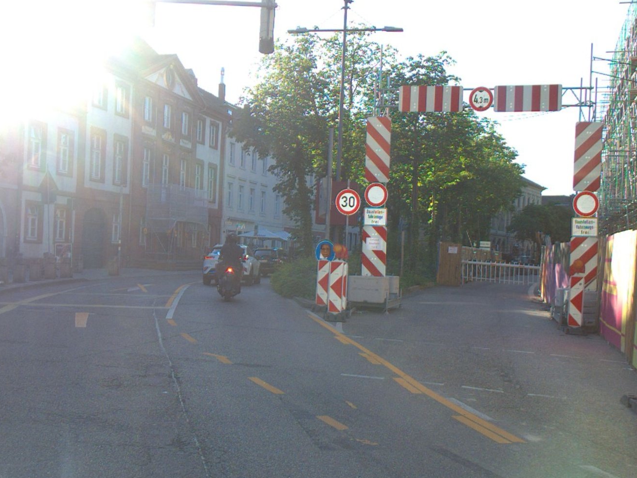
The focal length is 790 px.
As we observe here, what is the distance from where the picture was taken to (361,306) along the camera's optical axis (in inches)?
775

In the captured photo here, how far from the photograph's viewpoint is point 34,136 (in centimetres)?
3776

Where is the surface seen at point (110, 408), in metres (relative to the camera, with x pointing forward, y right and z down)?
(6.74, -1.81, 1.40)

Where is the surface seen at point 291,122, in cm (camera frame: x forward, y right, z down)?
(3372, -117, -476)

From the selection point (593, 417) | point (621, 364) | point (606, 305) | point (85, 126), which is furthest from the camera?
point (85, 126)

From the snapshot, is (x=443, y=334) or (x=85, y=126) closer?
(x=443, y=334)

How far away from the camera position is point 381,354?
10.9 meters

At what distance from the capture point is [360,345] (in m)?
11.7

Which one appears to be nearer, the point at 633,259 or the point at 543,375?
the point at 543,375

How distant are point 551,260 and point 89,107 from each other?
85.4 ft

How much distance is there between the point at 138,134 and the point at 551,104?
32141 mm

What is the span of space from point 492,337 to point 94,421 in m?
9.10

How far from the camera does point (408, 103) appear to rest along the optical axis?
19.9 m

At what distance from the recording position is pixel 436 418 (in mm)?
6953

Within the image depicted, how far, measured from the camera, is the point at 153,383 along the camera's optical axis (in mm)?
8070

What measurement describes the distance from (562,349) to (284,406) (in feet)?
22.9

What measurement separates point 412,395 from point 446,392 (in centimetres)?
44

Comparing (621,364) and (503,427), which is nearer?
(503,427)

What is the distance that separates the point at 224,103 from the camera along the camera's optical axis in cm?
6175

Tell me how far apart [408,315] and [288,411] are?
11025mm

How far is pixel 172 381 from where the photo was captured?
8168 mm

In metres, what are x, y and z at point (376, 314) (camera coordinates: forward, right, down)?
(17.53, 1.28, 1.61)

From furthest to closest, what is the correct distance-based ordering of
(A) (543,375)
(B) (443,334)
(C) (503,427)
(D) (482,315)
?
(D) (482,315)
(B) (443,334)
(A) (543,375)
(C) (503,427)
